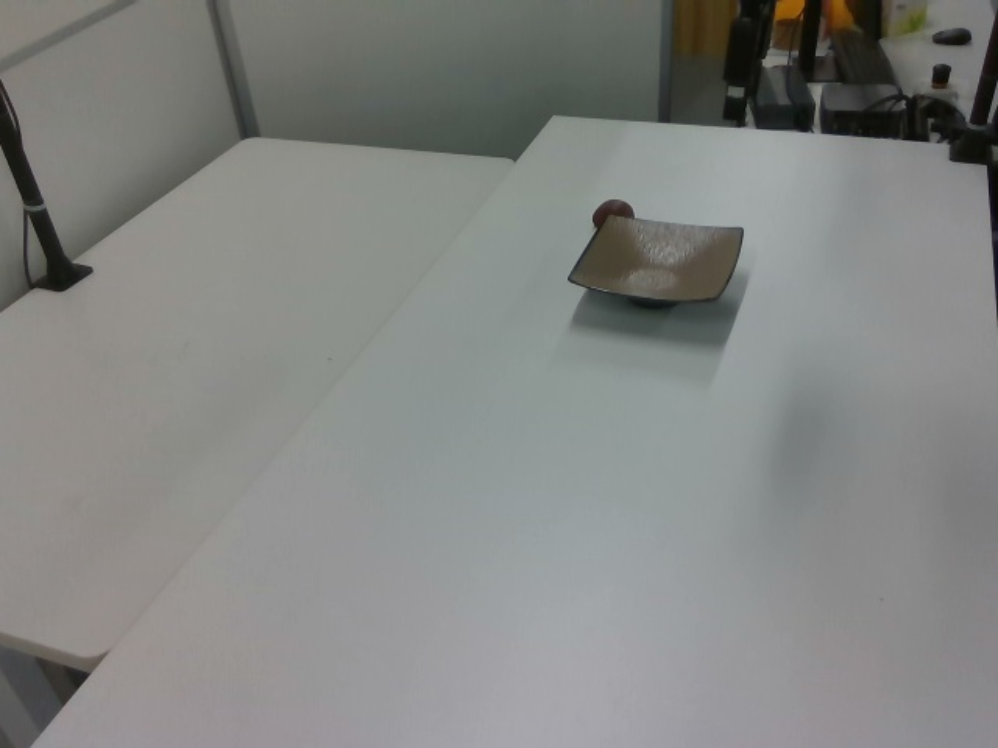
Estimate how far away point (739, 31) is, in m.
0.930
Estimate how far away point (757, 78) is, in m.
1.055
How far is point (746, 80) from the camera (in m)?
0.946
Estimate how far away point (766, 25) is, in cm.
96.5
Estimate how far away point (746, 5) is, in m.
0.945
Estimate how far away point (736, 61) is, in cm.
97.2
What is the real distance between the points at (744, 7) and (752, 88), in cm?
13.1
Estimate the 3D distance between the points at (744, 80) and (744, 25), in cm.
5.1
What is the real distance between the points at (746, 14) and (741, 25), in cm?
2.9
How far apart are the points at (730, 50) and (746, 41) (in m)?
0.017
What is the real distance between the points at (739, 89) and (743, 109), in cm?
2.4
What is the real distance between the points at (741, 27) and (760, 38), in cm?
4.7
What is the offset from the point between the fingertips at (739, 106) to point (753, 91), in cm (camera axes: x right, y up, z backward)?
2.3, 2.5, -2.9
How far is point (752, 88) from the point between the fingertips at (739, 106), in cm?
4.5
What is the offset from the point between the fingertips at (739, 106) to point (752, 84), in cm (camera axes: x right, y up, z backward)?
2.0, 3.2, -2.6
